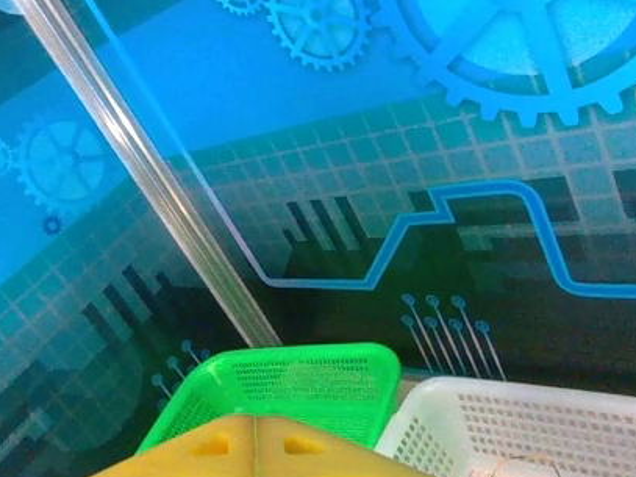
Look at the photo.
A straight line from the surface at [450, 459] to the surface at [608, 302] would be 9.6 in long.
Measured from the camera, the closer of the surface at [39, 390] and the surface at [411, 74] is the surface at [411, 74].
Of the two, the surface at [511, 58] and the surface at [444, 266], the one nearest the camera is the surface at [511, 58].
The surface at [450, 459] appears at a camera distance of 28.5 in.
